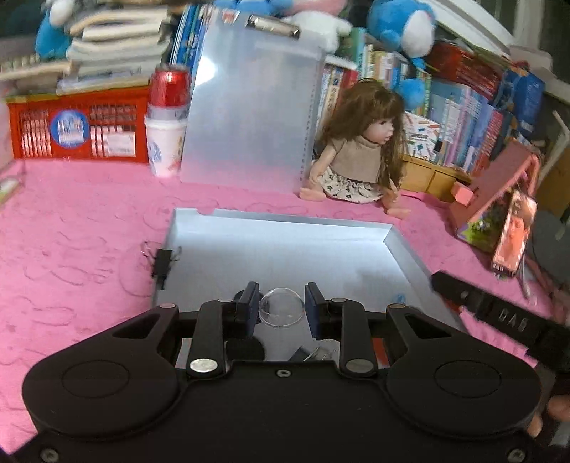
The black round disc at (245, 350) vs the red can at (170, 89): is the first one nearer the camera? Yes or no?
Yes

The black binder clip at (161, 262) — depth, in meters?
Roughly 0.215 meters

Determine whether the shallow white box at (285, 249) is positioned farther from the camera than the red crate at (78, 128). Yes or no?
No

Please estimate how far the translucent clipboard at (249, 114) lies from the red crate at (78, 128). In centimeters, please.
Roughly 33.9 centimeters

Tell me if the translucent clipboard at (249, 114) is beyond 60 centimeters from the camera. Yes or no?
No

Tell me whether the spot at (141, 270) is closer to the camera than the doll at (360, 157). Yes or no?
Yes

